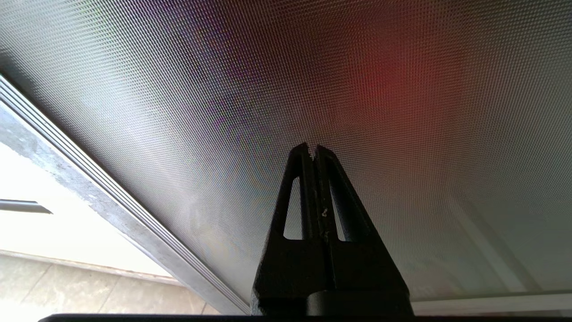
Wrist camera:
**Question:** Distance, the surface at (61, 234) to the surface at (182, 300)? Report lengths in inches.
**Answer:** 23.2 in

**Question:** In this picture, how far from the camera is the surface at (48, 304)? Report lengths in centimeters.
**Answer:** 149.9 cm

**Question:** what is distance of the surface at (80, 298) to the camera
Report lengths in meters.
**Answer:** 1.474 m

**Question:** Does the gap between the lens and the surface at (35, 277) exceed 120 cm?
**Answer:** yes

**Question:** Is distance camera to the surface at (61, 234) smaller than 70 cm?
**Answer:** no

